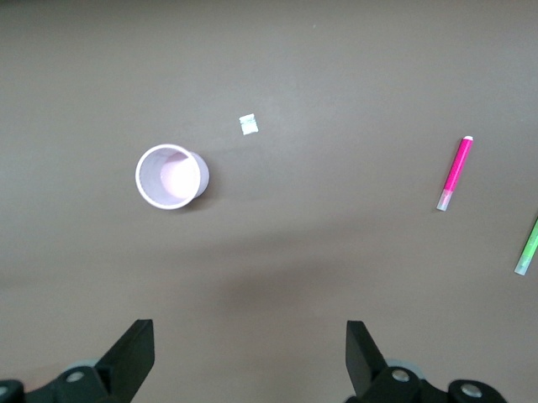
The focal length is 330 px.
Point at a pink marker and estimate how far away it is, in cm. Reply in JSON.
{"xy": [455, 172], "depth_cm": 54.5}
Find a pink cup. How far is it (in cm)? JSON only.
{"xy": [171, 175], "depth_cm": 53.7}
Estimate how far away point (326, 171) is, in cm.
54.8
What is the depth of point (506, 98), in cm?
54.0
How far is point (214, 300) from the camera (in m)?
0.571
